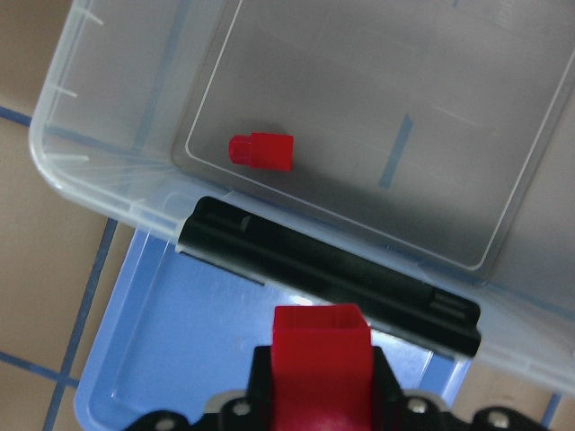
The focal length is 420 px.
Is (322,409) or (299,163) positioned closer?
(322,409)

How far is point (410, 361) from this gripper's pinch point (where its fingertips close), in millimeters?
288

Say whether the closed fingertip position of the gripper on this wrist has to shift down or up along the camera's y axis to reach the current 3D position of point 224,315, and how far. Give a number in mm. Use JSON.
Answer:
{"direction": "down", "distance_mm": 41}

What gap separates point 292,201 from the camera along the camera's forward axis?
399 millimetres

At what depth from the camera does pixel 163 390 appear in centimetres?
41.6

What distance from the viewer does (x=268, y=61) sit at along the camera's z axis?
38.8 cm

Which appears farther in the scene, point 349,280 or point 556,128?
point 556,128

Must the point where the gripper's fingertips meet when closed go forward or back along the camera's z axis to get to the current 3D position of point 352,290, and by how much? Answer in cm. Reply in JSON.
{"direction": "forward", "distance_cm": 7.5}

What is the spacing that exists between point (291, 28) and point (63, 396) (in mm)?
429

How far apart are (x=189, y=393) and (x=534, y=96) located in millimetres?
442

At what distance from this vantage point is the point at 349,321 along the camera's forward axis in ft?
0.50

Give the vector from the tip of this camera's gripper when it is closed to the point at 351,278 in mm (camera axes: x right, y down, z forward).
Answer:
(23, -22, 76)

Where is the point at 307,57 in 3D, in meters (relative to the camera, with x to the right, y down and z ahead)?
(0.015, -0.148, 0.388)

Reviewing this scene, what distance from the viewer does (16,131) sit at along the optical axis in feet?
1.31

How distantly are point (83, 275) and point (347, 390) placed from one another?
35.9 cm

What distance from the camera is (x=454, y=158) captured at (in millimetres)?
395

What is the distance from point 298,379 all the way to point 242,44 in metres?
0.34

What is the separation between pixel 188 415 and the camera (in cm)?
41.8

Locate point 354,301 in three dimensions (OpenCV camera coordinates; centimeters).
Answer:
(3.6, 4.9, 23.6)

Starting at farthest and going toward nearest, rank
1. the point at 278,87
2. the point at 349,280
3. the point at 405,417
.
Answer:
1. the point at 278,87
2. the point at 349,280
3. the point at 405,417

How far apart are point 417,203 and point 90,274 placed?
12.86 inches

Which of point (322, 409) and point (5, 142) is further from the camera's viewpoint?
point (5, 142)

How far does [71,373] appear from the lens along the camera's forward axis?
1.375 feet

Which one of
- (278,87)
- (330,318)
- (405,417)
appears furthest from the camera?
(278,87)

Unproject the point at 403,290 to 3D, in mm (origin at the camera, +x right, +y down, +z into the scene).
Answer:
(64, 43, 238)

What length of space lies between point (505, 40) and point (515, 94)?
51mm

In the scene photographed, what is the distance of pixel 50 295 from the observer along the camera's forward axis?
1.353 ft
